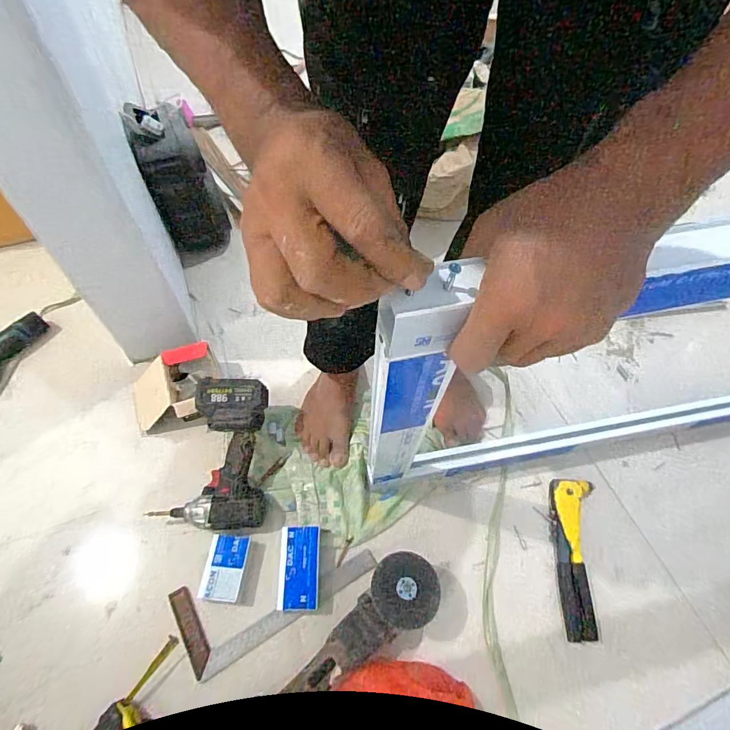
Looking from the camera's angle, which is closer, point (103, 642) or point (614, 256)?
point (614, 256)

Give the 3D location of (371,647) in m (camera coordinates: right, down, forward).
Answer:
(0.009, 0.392, 0.605)

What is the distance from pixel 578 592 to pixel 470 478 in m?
0.237

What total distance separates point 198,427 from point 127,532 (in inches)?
8.34

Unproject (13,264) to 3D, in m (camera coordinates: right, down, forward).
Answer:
(-0.885, -0.254, 1.098)

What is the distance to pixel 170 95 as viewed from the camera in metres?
0.872

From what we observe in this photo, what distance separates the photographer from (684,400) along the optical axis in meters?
0.918

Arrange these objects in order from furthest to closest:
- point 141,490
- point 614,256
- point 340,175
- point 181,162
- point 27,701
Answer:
point 181,162 → point 141,490 → point 27,701 → point 614,256 → point 340,175

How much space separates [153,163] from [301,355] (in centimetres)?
49.3

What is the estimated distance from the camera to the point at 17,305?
3.508 ft

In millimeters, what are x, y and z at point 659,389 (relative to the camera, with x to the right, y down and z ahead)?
(628, 52, 930)

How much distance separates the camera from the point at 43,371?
2.991 ft

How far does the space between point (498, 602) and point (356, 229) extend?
689 mm

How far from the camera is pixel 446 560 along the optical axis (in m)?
0.730

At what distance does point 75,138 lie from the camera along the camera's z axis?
55.3cm

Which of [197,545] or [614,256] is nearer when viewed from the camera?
[614,256]

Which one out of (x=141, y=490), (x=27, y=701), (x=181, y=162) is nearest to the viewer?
(x=27, y=701)

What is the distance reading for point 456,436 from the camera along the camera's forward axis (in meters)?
0.810

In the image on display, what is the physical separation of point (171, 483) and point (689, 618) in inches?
35.46

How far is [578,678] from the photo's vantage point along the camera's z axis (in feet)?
2.094

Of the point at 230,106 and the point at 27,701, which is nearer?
the point at 230,106

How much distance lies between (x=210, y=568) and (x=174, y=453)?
9.52 inches

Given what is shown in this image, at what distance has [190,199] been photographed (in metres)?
0.963
